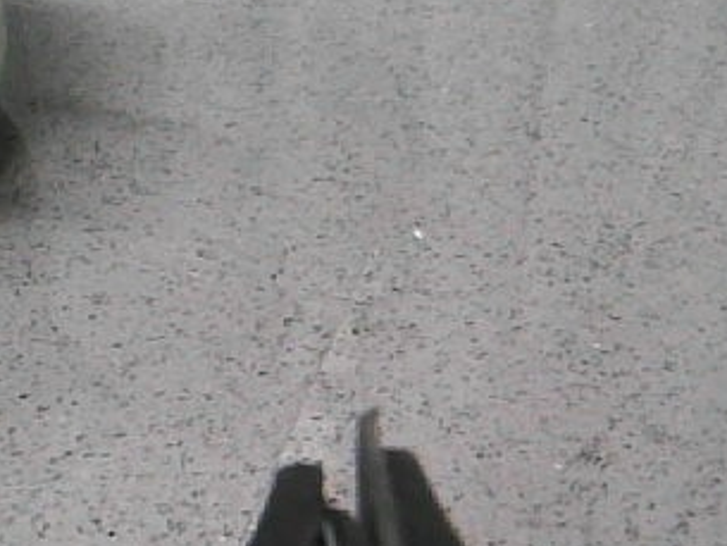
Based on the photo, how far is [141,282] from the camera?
0.39 meters

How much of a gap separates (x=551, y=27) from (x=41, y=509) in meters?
0.33

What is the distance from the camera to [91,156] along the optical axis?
0.45 meters

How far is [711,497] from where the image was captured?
0.33 m

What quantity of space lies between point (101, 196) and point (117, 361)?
0.09 metres

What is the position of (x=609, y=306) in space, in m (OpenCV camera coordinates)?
(0.080, 0.011, 0.388)

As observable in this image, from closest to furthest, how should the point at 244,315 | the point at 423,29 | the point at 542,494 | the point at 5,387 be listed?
the point at 542,494
the point at 5,387
the point at 244,315
the point at 423,29

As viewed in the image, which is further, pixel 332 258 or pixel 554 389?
pixel 332 258

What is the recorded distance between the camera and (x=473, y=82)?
1.620ft

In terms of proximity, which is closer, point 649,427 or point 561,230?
point 649,427

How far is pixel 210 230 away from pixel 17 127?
104mm

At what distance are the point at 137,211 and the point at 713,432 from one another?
209 millimetres

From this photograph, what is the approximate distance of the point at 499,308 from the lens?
38.5 cm

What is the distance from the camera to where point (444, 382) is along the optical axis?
0.36 meters

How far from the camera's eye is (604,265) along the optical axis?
15.85 inches

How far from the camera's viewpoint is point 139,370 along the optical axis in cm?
35.9

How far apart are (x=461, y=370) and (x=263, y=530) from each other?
268 mm

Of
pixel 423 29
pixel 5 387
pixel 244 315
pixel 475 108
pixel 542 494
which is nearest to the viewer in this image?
pixel 542 494

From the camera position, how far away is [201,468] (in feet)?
1.08

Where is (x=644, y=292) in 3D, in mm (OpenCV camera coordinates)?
(93, 6, 393)

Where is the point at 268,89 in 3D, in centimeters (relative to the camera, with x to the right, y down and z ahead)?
(-4.0, -7.7, 48.5)

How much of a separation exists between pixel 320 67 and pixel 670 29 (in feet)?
0.53

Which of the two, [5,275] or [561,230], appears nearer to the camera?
[5,275]
